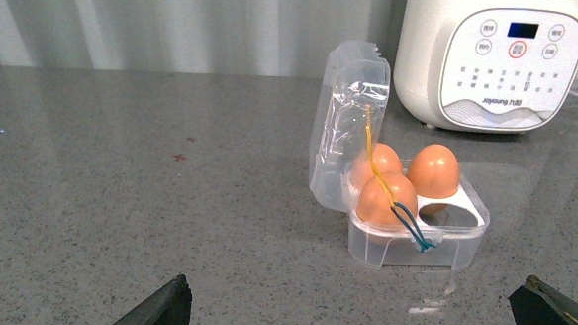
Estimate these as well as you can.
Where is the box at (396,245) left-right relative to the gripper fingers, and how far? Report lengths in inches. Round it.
2 inches to the right
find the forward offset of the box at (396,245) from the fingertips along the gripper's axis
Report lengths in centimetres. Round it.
14 centimetres
